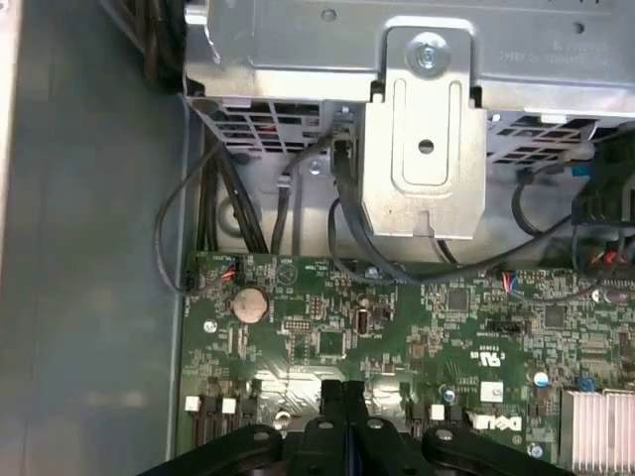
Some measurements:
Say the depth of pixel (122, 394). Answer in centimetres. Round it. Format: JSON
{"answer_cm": 17}
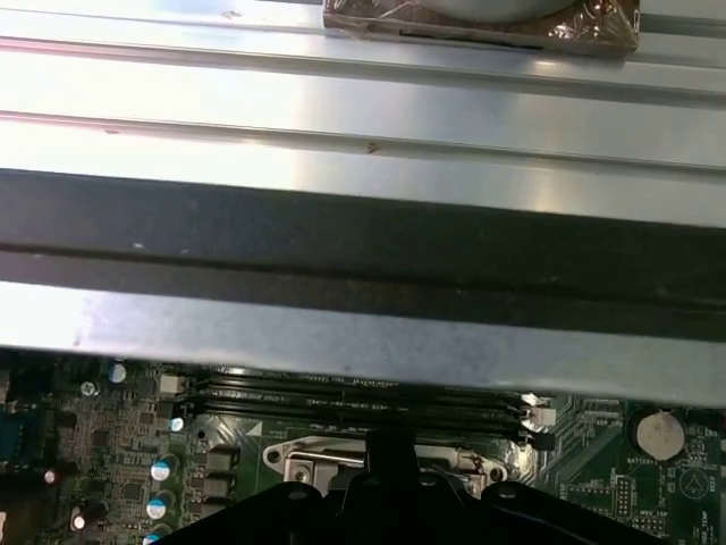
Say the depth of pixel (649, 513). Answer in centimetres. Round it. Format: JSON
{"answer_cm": 19}
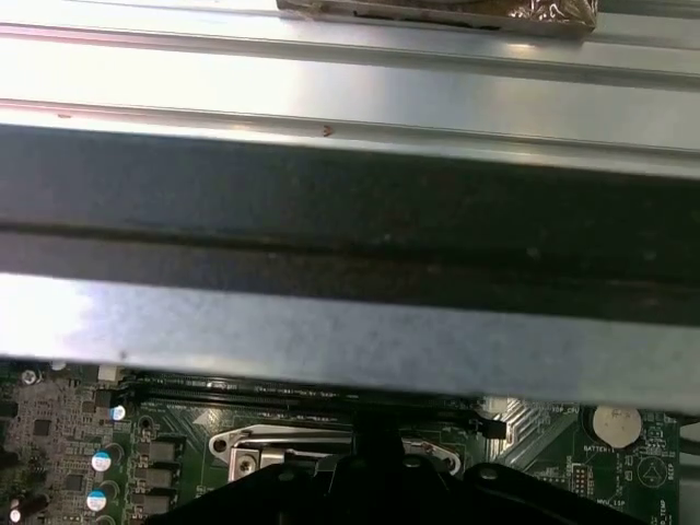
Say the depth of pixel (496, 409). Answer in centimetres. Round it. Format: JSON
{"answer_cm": 17}
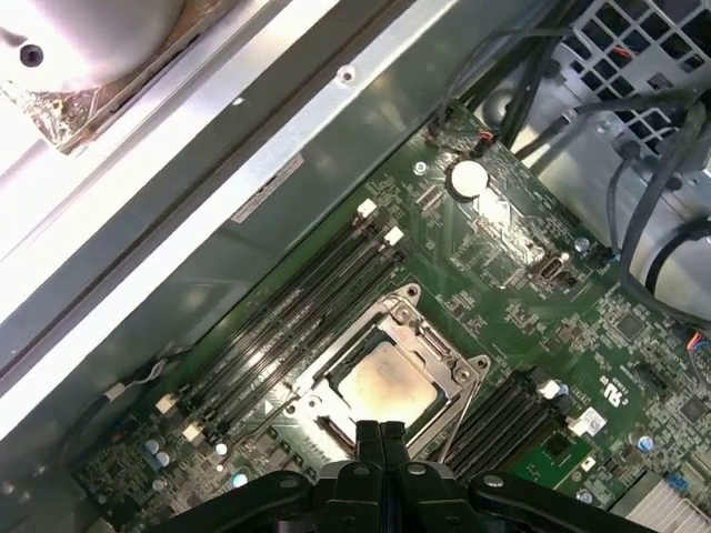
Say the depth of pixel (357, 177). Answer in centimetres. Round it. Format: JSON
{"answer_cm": 23}
